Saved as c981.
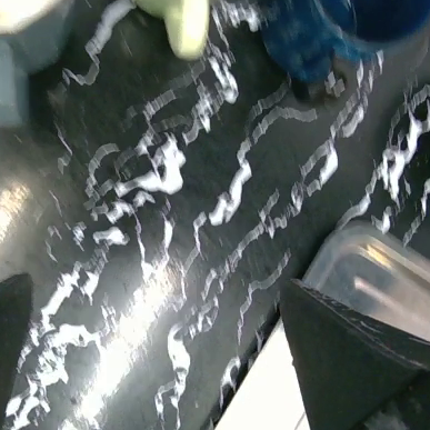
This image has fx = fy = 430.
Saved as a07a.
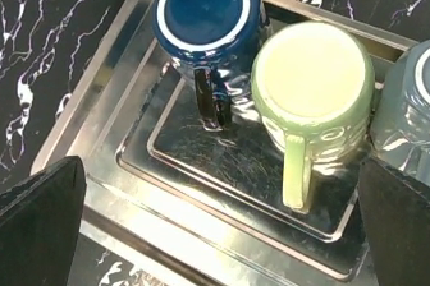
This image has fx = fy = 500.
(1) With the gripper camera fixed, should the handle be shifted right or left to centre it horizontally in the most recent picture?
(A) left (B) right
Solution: (A) left
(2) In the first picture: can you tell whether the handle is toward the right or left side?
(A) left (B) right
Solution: (A) left
